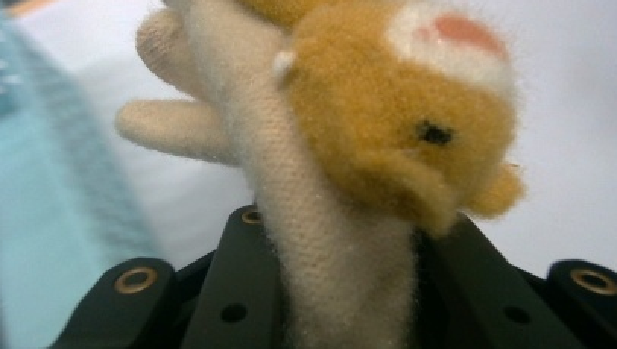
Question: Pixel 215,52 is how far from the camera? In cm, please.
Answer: 7.5

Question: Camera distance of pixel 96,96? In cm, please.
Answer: 24.8

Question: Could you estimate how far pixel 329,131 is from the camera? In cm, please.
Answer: 6.2

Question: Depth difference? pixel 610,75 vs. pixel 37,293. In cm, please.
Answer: 4.5

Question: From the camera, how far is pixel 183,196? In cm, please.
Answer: 22.2

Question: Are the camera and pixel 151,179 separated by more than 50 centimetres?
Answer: Nope.

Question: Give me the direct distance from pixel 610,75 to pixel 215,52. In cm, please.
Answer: 30.4

